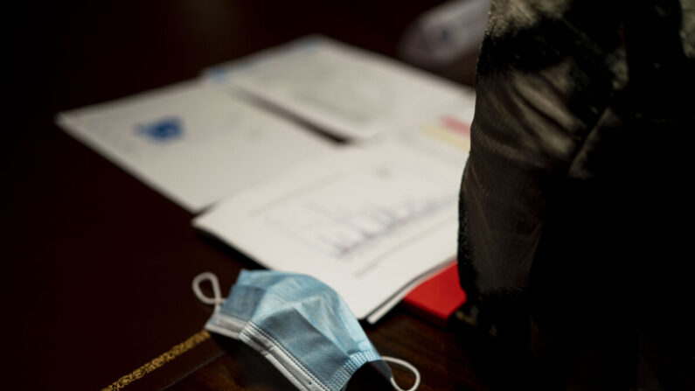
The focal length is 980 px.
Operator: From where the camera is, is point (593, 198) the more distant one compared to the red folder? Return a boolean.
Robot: false
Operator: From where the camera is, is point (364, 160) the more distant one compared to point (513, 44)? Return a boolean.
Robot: true
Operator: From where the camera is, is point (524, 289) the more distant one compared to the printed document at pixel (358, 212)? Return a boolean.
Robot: false
